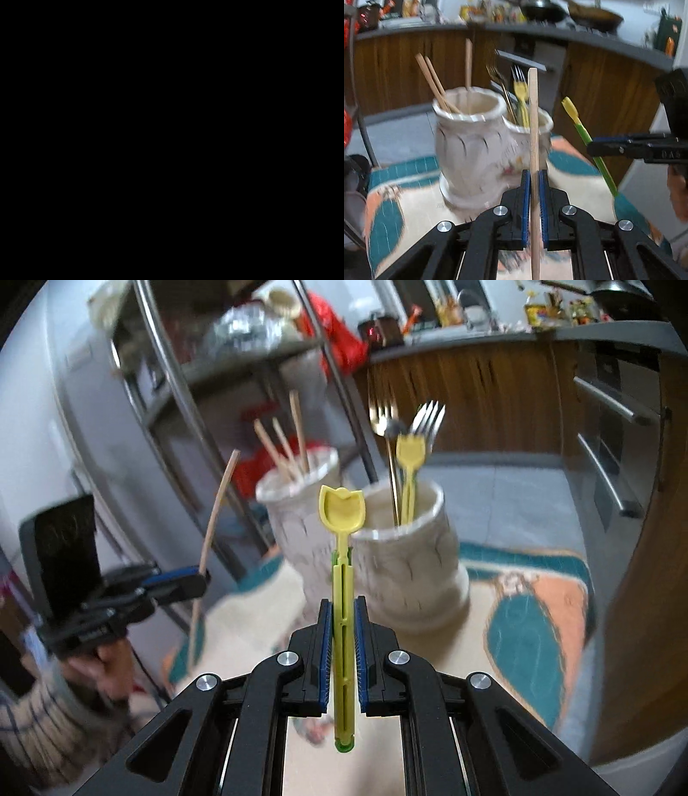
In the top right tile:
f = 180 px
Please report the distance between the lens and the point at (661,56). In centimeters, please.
32.1 cm

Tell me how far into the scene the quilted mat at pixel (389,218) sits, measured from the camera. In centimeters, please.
19.8 cm

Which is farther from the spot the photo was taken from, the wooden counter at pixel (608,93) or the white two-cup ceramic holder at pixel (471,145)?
the wooden counter

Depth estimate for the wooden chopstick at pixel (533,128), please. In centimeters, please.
13.9 cm

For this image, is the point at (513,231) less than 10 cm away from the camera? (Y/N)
Y

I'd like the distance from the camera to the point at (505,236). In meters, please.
0.069 m

